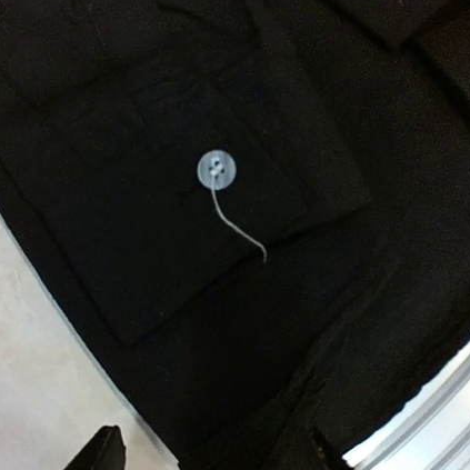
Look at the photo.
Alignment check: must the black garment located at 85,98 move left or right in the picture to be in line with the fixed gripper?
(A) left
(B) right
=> B
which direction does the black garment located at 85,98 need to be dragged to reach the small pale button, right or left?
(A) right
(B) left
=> A
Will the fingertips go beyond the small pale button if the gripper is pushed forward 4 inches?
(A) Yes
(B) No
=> A
